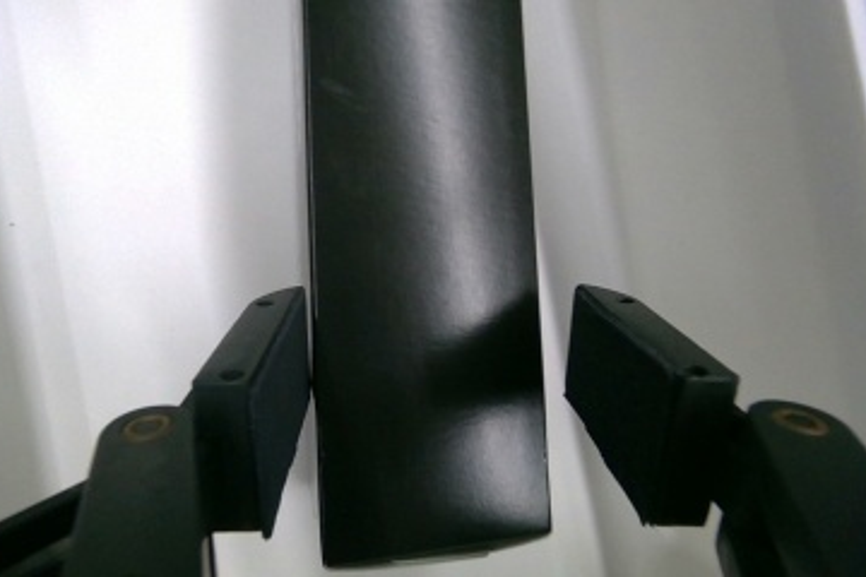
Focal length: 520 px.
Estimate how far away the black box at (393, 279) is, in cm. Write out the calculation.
Real size ~ 3.9 cm
Edge pixels: (311, 284), (534, 273)
Size in the image = sqrt((534 - 311)**2 + (284 - 273)**2) = 223 px
Depth = focal length * real size / size in the image = 520 * 3.9 / 223 = 9.1 cm
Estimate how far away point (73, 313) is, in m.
0.144
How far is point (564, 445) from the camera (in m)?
0.173
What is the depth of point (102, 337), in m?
0.145
